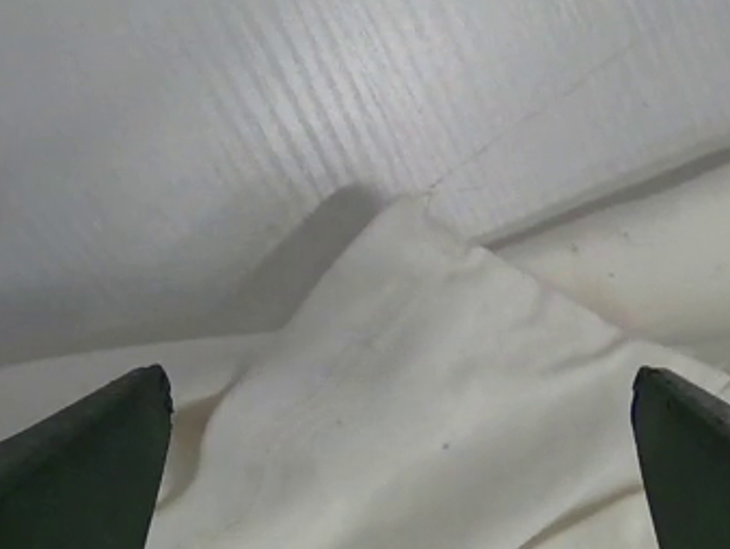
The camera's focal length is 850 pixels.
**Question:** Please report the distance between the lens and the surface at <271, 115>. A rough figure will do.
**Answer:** 19 centimetres

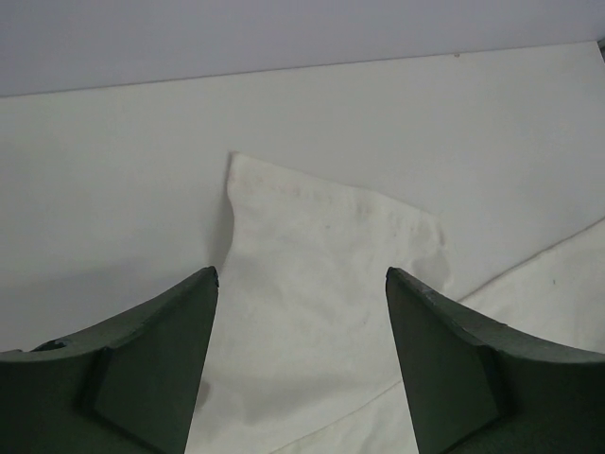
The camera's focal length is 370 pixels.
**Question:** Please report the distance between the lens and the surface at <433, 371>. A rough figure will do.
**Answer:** 10 centimetres

